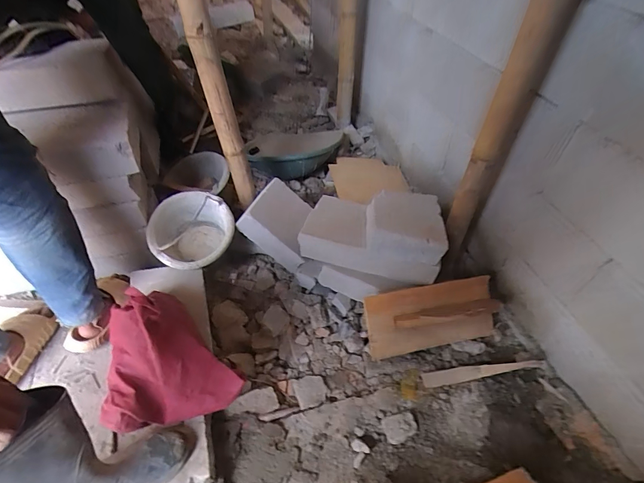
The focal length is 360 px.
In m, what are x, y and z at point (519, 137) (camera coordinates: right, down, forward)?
(0.488, -0.258, 0.903)

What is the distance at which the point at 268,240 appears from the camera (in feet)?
3.826

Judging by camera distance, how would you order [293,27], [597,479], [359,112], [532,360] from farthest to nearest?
[293,27], [359,112], [532,360], [597,479]

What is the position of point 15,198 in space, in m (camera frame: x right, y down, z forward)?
(-0.606, -0.086, 0.720)

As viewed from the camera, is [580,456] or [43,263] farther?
[580,456]

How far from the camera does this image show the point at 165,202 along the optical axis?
1247mm

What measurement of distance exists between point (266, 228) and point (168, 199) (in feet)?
1.249

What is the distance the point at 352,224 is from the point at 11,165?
80.1 centimetres

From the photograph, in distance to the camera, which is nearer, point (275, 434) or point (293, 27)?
point (275, 434)

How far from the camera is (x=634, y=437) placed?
86.3 centimetres

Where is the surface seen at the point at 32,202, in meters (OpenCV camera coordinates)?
(-0.595, -0.080, 0.750)

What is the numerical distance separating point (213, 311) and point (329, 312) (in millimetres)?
384

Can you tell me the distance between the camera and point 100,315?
1.020 m

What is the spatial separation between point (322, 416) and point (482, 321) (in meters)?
0.530

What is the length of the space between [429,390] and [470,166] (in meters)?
0.620

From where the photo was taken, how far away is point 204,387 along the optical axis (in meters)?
0.829

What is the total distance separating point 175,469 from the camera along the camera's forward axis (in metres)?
0.789

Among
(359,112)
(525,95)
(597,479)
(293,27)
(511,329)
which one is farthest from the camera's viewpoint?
(293,27)

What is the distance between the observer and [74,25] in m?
1.006

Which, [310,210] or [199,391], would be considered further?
[310,210]

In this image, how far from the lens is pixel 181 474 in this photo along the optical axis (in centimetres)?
79.7

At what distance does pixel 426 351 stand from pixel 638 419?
494 mm

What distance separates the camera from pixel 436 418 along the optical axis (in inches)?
38.16
